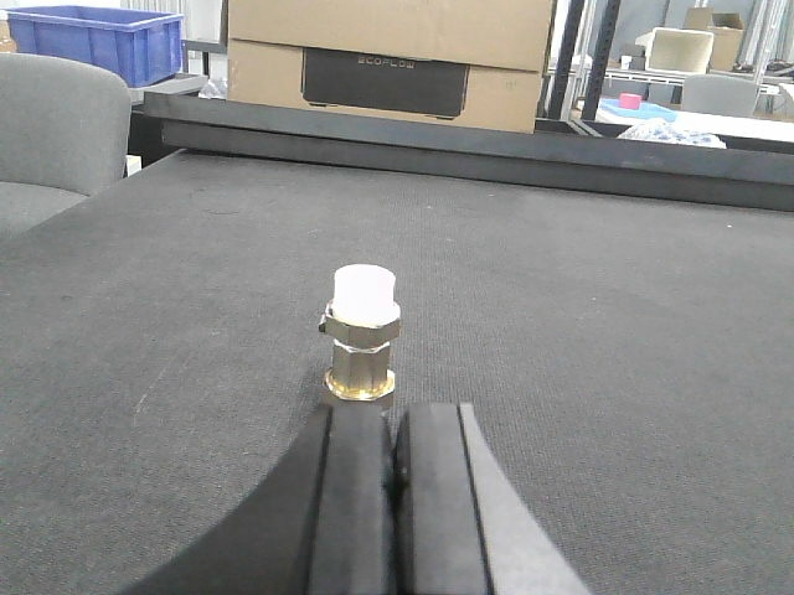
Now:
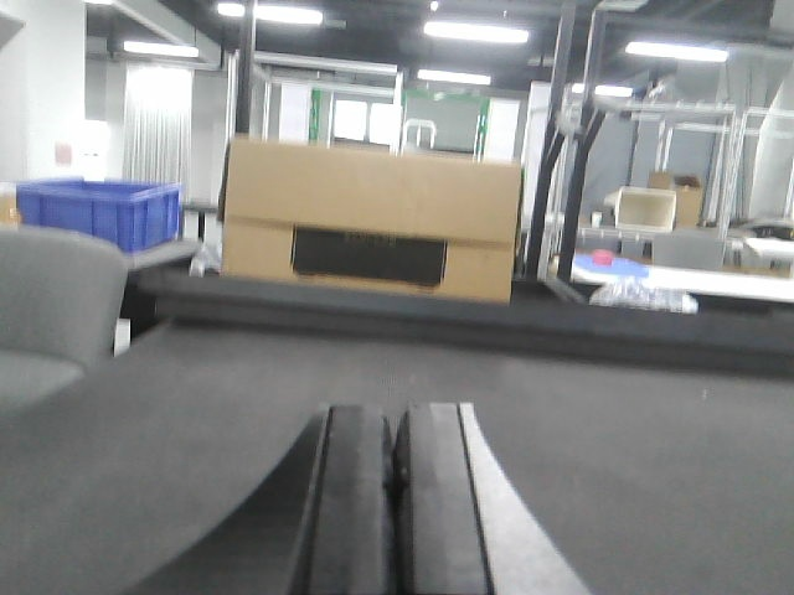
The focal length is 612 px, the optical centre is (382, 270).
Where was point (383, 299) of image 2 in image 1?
[400, 129]
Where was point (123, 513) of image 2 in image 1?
[143, 317]
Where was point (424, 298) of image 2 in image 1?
[444, 127]
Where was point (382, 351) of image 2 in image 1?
[398, 183]
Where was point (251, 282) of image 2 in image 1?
[260, 109]
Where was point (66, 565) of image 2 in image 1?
[89, 360]
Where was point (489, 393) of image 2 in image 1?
[507, 223]
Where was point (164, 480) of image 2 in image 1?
[182, 290]
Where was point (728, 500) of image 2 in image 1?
[746, 319]
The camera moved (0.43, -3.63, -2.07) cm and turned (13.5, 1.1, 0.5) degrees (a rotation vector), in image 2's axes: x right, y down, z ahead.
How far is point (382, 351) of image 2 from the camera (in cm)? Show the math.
Match in image 1: (398, 183)
Lens distortion: small
Without the rotation = (398, 183) rotated by (-13.5, -1.1, -0.5) degrees = (386, 328)
Shift in y = 328 - 351 = -23 px
Pixels from centre = 328 - 270 = 58 px
Depth = (focal length * move down - pixels from centre * move ahead) / shift = (612 * (-3.63) - 58 * (-2.07)) / (-23) = (-2221.56 - (-120.06)) / (-23) = -2101.5 / (-23) = 91.4 cm
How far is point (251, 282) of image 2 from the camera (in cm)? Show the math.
Match in image 1: (260, 109)
Lens distortion: small
Without the rotation = (260, 109) rotated by (-13.5, -1.1, -0.5) degrees = (251, 258)
Shift in y = 258 - 282 = -24 px
Pixels from centre = 258 - 270 = -12 px
Depth = (focal length * move down - pixels from centre * move ahead) / shift = (612 * (-3.63) - (-12) * (-2.07)) / (-24) = (-2221.56 - 24.84) / (-24) = -2246.4 / (-24) = 93.6 cm
